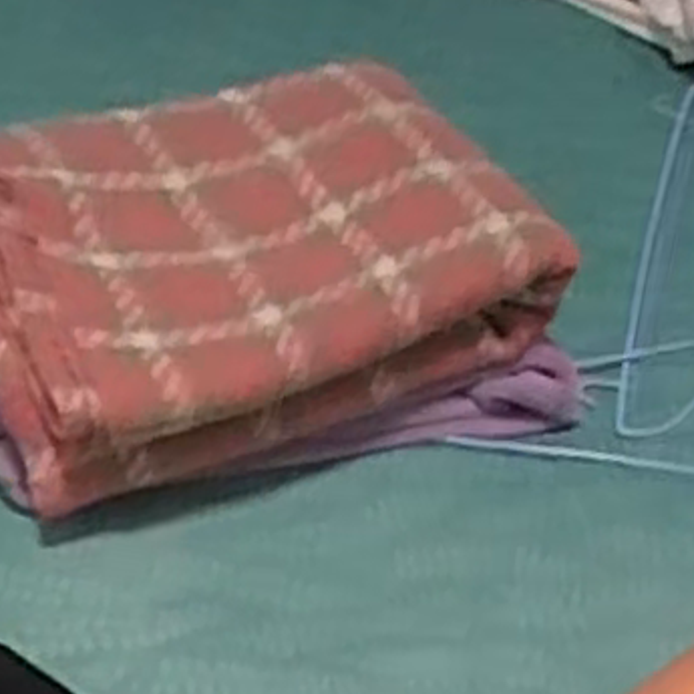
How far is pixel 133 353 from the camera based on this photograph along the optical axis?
29.47 inches

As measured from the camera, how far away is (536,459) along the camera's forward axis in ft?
2.71

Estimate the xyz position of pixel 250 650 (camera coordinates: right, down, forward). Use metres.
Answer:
(-0.049, 0.154, 0.719)

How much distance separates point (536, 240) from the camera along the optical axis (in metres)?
0.81

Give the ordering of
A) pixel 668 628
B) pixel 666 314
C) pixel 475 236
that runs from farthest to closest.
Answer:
pixel 666 314 → pixel 475 236 → pixel 668 628

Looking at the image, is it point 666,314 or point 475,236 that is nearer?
point 475,236

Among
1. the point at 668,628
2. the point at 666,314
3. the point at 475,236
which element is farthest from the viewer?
the point at 666,314

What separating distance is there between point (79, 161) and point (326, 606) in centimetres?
30.0

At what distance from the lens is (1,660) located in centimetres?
68.0

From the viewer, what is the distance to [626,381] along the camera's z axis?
88.2 centimetres

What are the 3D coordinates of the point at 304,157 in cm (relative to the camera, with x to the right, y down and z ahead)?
(-2.5, -11.3, 87.5)

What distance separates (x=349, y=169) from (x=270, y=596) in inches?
10.28

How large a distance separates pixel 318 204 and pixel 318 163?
1.32 inches

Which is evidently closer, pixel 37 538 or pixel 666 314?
pixel 37 538

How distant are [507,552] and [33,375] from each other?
264mm

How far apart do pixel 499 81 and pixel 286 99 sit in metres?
0.40

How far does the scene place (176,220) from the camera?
2.737ft

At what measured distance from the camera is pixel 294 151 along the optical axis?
2.883 feet

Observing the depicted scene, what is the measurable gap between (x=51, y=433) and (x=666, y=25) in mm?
748

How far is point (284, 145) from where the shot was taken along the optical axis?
0.88m

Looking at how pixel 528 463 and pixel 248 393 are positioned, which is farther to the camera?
pixel 528 463

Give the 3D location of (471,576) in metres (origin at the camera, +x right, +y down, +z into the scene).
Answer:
(0.066, 0.123, 0.754)

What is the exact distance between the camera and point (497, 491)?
805mm
